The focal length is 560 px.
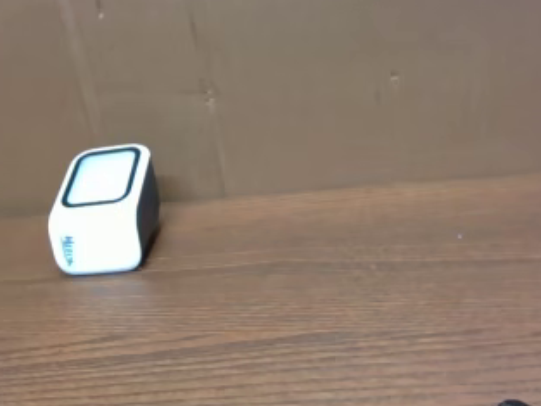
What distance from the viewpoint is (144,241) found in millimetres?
532

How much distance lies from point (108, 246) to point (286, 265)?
0.17 m

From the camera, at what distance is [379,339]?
1.282 ft

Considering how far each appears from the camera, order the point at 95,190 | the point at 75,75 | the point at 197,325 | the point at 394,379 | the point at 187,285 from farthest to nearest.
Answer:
the point at 75,75, the point at 95,190, the point at 187,285, the point at 197,325, the point at 394,379

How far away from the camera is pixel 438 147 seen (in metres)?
0.60

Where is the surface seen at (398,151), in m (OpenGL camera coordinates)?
(0.134, 0.055, -0.612)

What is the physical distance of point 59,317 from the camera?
1.531ft

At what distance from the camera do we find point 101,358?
0.41m

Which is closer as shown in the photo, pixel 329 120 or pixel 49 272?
pixel 49 272

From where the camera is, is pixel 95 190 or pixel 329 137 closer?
pixel 95 190

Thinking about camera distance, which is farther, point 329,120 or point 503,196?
point 329,120

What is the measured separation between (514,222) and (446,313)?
15.2 cm

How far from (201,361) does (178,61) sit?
343 millimetres

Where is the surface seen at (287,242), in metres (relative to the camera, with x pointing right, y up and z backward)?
(0.015, -0.038, -0.534)

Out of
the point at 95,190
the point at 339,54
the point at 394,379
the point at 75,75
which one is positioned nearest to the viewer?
the point at 394,379

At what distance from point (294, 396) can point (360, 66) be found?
14.00 inches

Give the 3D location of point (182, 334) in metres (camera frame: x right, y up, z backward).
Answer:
(-0.068, -0.101, -0.424)

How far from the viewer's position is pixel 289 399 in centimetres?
34.9

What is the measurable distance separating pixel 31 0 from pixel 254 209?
1.098 feet

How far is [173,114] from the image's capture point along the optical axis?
62.9cm

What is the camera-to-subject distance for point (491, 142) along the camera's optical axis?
1.954 ft

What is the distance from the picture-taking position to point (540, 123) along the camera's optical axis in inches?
22.88

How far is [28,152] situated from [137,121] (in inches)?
6.21
